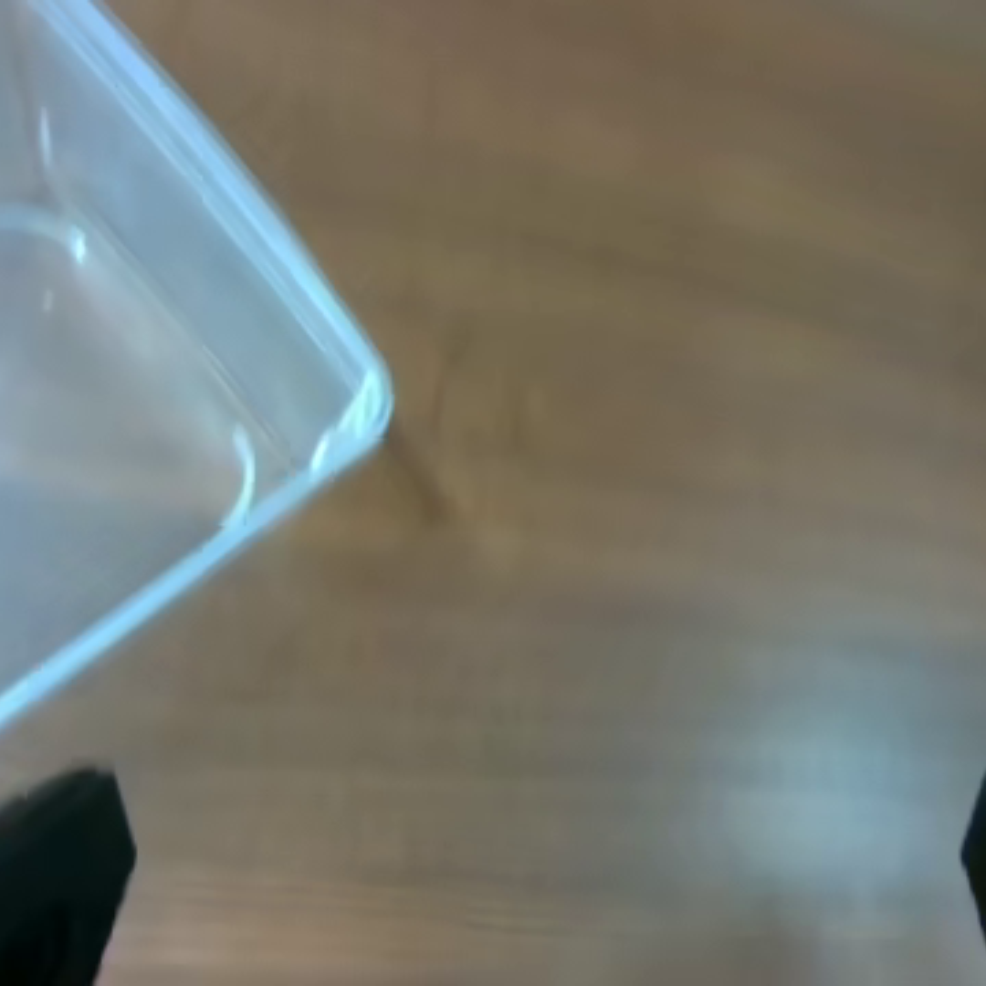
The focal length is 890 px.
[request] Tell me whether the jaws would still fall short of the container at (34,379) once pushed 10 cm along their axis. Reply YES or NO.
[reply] YES
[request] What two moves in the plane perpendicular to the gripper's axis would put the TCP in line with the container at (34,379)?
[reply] left 18.8 cm; down 3.0 cm
